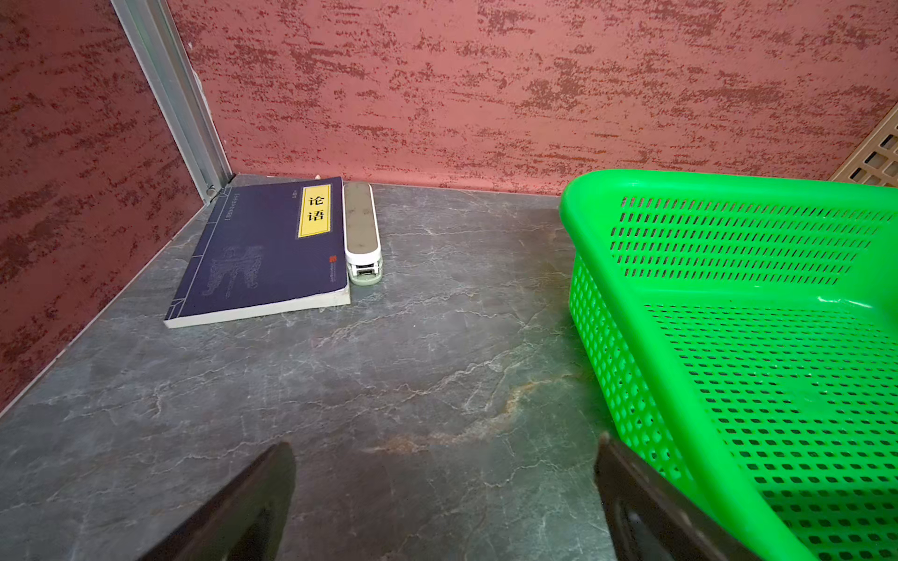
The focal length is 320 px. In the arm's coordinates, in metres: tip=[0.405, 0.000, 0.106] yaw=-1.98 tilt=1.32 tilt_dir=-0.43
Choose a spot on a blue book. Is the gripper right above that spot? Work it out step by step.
Blue book: at (266, 263)
Going straight down, the gripper lands at: (430, 539)
Offset right in the picture ≈ -0.150 m
Offset up in the picture ≈ 0.177 m
Picture right, in the arm's axes = (cos(yaw), sin(yaw)) = (cos(-1.98), sin(-1.98)) = (-0.398, -0.917)
Picture up, in the arm's axes = (-sin(yaw), cos(yaw)) = (0.917, -0.398)
Move = offset right · picture right + offset up · picture up = -0.150 · (-0.398, -0.917) + 0.177 · (0.917, -0.398) = (0.222, 0.067) m
Target = tip + move = (0.405, 0.000) + (0.222, 0.067) = (0.627, 0.067) m
Length of the move = √(0.222² + 0.067²) = 0.232 m
Lined up (within 0.02 m)? 0.232 ≥ 0.02, so no
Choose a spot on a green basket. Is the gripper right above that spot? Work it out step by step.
Green basket: at (734, 298)
Going straight down, the gripper lands at: (430, 539)
Offset right in the picture ≈ 0.281 m
Offset up in the picture ≈ 0.172 m
Picture right, in the arm's axes = (cos(yaw), sin(yaw)) = (cos(-1.98), sin(-1.98)) = (-0.398, -0.917)
Picture up, in the arm's axes = (-sin(yaw), cos(yaw)) = (0.917, -0.398)
Move = offset right · picture right + offset up · picture up = 0.281 · (-0.398, -0.917) + 0.172 · (0.917, -0.398) = (0.046, -0.326) m
Target = tip + move = (0.405, 0.000) + (0.046, -0.326) = (0.451, -0.326) m
Length of the move = √(0.046² + (-0.326)²) = 0.329 m
Lined up (within 0.02 m)? 0.329 ≥ 0.02, so no
